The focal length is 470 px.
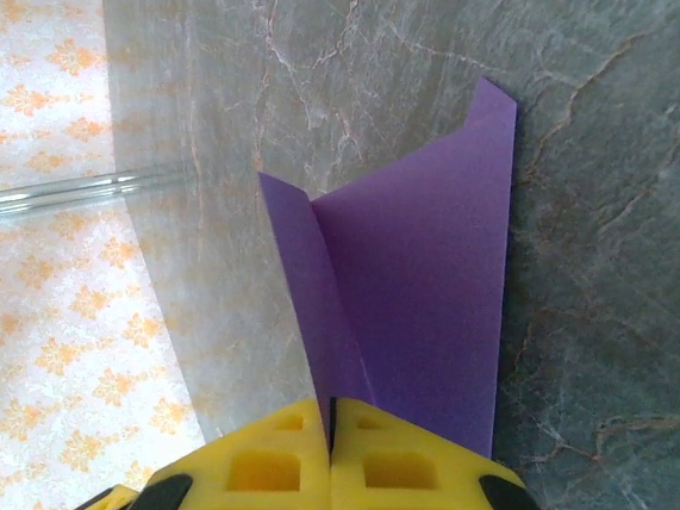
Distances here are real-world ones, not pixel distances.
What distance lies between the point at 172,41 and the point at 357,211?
22.9 cm

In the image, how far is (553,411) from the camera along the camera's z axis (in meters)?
0.109

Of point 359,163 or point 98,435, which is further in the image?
point 98,435

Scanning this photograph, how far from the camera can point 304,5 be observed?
155 millimetres

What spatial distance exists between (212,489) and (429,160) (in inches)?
3.55

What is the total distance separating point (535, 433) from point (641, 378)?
35mm

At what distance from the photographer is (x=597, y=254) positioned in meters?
0.090

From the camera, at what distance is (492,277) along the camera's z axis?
114 millimetres

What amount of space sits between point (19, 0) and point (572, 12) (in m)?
0.578

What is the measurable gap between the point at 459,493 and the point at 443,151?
0.080 metres

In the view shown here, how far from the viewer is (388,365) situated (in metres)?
0.145

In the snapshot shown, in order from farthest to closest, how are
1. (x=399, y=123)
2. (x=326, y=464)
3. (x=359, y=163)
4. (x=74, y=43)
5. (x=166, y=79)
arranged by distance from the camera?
1. (x=74, y=43)
2. (x=166, y=79)
3. (x=359, y=163)
4. (x=399, y=123)
5. (x=326, y=464)

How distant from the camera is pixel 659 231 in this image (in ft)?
0.260

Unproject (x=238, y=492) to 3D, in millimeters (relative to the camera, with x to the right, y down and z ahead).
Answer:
(-13, 31, 61)

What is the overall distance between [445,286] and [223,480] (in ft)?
0.260

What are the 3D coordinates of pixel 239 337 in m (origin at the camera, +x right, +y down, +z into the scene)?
(-0.073, 0.060, 0.340)

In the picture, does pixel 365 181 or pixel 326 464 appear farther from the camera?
pixel 365 181

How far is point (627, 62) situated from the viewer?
3.01 inches

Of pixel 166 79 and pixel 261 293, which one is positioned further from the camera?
pixel 166 79

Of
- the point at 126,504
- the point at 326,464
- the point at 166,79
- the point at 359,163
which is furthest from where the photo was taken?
the point at 166,79

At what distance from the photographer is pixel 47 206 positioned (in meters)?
0.754

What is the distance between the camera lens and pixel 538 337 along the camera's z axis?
10.7cm

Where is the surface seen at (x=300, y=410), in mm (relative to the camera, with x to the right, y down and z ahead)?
(-7, 28, 84)
